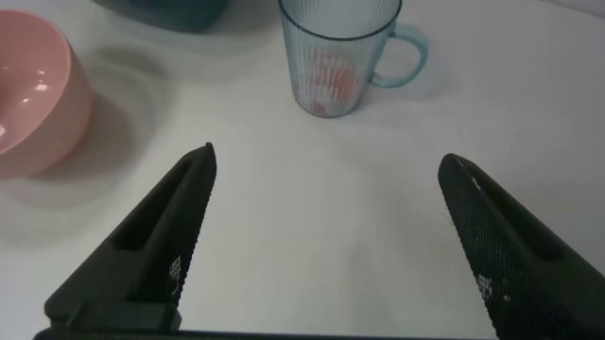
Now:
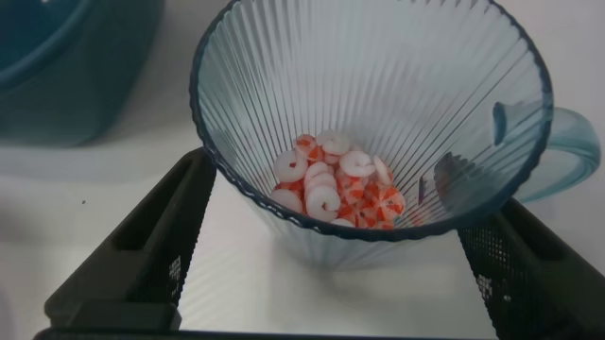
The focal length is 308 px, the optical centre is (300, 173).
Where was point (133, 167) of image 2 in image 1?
[216, 51]
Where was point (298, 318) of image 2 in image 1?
[290, 135]
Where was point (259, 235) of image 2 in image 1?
[278, 95]
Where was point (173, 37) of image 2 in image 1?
out of view
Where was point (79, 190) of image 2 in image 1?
[186, 57]
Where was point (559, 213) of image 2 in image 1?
[446, 118]
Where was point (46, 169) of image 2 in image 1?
[169, 43]
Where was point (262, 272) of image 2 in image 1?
[276, 112]
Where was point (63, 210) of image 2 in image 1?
[177, 65]
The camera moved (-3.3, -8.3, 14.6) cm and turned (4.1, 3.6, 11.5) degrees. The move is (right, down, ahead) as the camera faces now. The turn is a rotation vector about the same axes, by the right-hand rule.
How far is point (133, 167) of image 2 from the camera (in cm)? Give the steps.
Match in image 1: (216, 51)
Lens distortion: small
With the camera's turn undone = (216, 51) rotated by (-4.1, -3.6, -11.5) degrees = (177, 94)
Disparity in y = 94 - 167 = -73 px
Pixels from centre = 94 - 173 = -79 px
Depth = (focal length * move down - pixels from centre * move ahead) / disparity = (308 * (-8.3) - (-79) * 14.6) / (-73) = (-2556.4 - (-1153.4)) / (-73) = -1403 / (-73) = 19.2 cm
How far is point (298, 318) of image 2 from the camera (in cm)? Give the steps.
Match in image 1: (290, 135)
Lens distortion: small
With the camera's turn undone = (290, 135) rotated by (-4.1, -3.6, -11.5) degrees = (266, 162)
Disparity in y = 162 - 318 = -156 px
Pixels from centre = 162 - 173 = -11 px
Depth = (focal length * move down - pixels from centre * move ahead) / disparity = (308 * (-8.3) - (-11) * 14.6) / (-156) = (-2556.4 - (-160.6)) / (-156) = -2395.8 / (-156) = 15.4 cm
